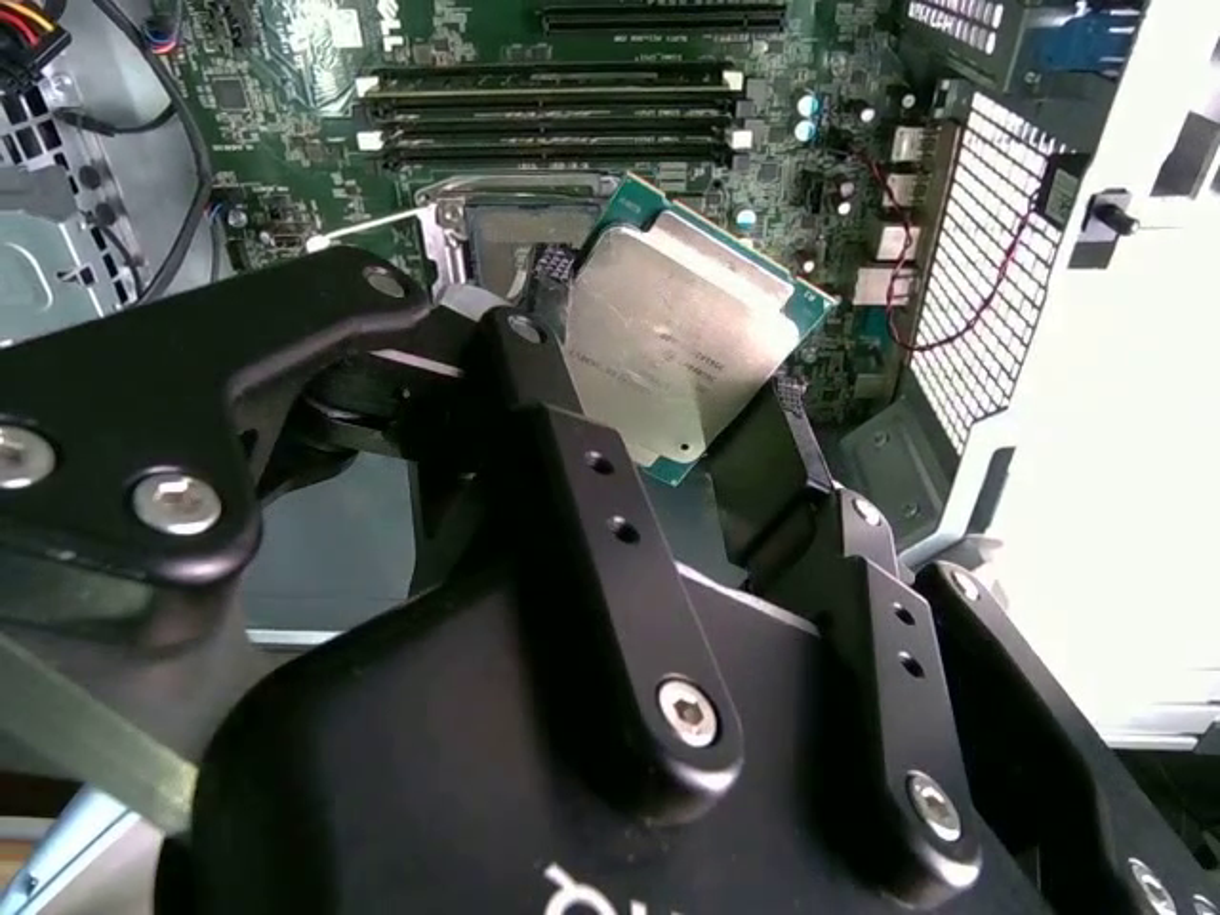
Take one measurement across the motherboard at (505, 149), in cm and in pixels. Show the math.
Actual size ≈ 28.3 cm
Endpoints: (212, 149), (889, 149)
Size in pixels = 889 − 212 = 677 px
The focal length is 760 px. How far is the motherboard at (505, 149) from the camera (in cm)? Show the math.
Distance from the camera = focal length × actual size / size in pixels = 760 × 28.3 / 677 = 31.8 cm
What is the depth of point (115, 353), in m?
0.071
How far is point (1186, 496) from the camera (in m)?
0.431
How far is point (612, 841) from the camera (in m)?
0.060
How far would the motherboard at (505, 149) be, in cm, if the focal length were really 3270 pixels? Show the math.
Distance from the camera = focal length × actual size / size in pixels = 3270 × 28.3 / 677 = 136.7 cm
